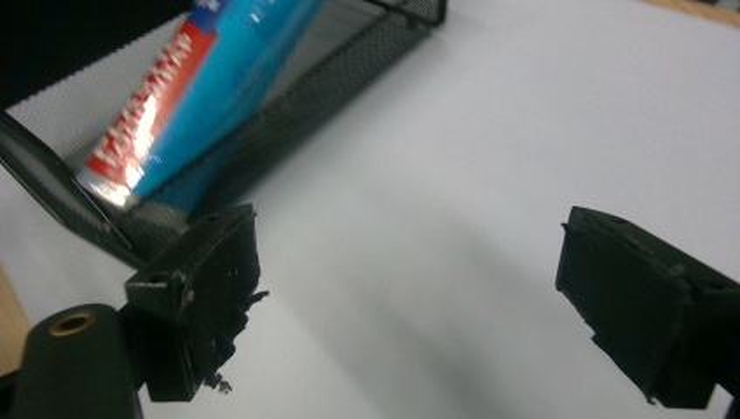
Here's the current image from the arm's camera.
Q1. Can you tell me which is farther away, the spot at pixel (x=131, y=240) or the spot at pixel (x=651, y=372)? Answer in JSON.
A1. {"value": "spot at pixel (x=131, y=240)"}

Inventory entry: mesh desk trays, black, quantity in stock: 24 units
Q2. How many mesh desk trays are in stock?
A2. 24 units

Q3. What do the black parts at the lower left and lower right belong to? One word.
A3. Gripper

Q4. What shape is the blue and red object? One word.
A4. Cylinder

Q5. how far away is the spot at pixel (x=41, y=315) from the camera in this shot
Give it in mm. Answer in JSON.
A5. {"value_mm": 232}

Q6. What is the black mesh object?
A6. It is a mesh tray with raised sides.

